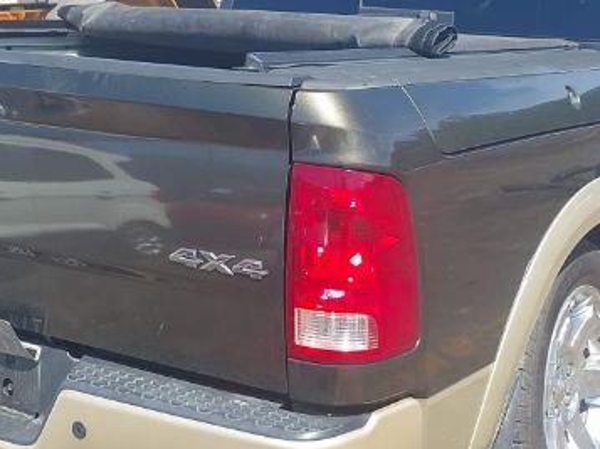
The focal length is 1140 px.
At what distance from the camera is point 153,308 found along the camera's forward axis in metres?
2.74

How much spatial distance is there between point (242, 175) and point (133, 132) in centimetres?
31

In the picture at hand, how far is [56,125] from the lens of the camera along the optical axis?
2804 mm

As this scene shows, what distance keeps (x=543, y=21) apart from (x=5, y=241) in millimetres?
2223

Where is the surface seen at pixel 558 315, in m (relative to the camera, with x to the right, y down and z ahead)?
(0.77, 0.27, 3.37)

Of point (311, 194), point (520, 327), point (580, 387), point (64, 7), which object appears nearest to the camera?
point (311, 194)

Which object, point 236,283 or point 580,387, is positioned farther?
point 580,387

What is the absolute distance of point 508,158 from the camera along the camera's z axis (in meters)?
2.93

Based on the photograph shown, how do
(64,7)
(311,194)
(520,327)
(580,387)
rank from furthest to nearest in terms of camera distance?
1. (64,7)
2. (580,387)
3. (520,327)
4. (311,194)

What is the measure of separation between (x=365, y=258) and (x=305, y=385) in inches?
12.6

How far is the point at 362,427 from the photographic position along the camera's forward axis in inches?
101

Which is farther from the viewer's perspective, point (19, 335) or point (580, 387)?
point (580, 387)

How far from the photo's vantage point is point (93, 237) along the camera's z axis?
2.79 metres

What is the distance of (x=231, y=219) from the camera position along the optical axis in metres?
2.55

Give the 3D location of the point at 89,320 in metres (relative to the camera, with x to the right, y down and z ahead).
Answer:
(-0.52, 0.24, 2.88)

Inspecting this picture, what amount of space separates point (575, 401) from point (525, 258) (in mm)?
881

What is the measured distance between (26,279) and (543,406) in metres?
1.50

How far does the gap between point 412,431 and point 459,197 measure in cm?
56

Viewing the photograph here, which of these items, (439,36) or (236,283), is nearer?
(236,283)

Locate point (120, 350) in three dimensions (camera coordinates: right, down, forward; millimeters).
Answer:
(-439, 308, 2844)

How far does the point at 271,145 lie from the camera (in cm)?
248

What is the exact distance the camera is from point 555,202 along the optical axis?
10.4 ft

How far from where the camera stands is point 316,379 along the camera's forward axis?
2.55 meters
